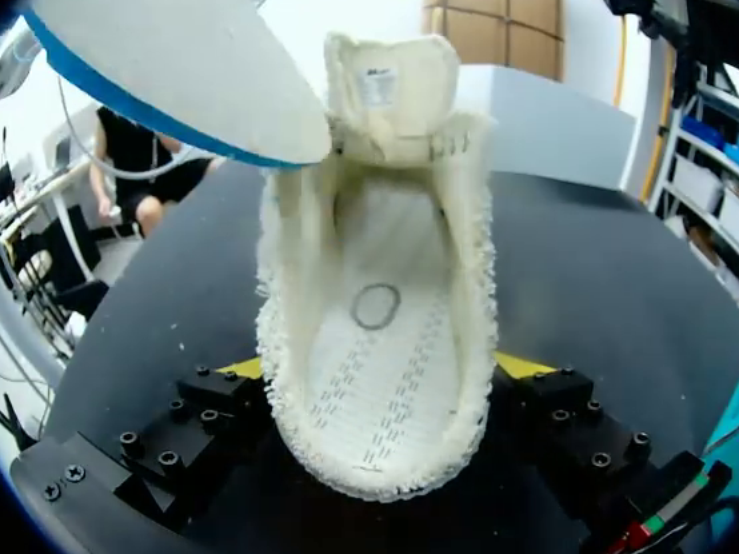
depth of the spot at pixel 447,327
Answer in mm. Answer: 128mm
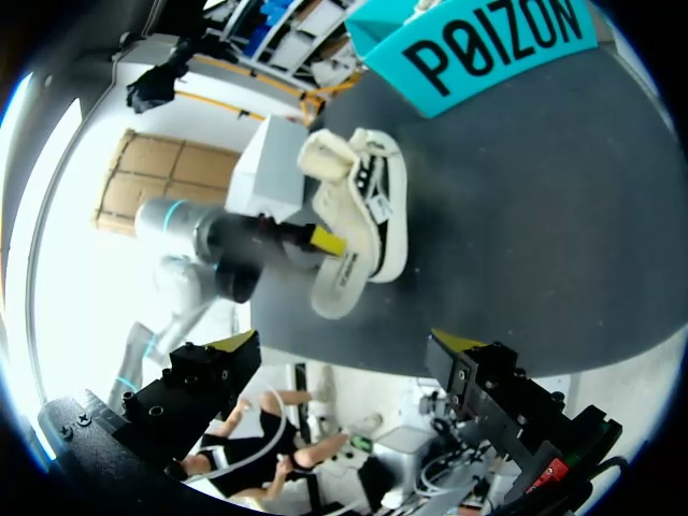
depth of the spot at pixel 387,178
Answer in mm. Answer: 312mm
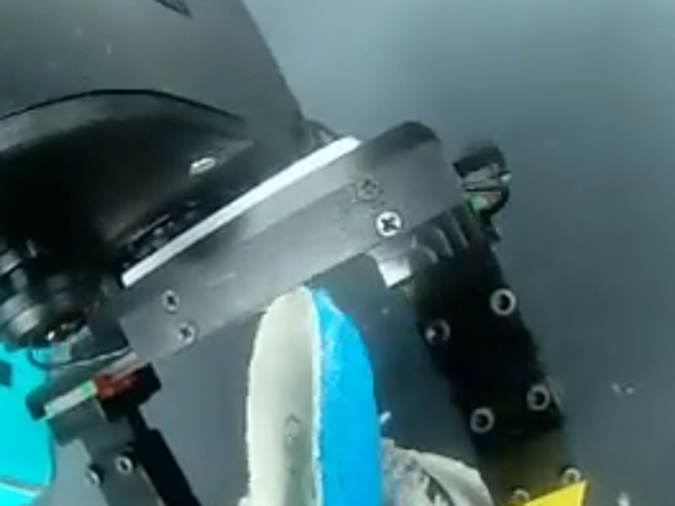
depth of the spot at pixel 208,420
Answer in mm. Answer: 198mm
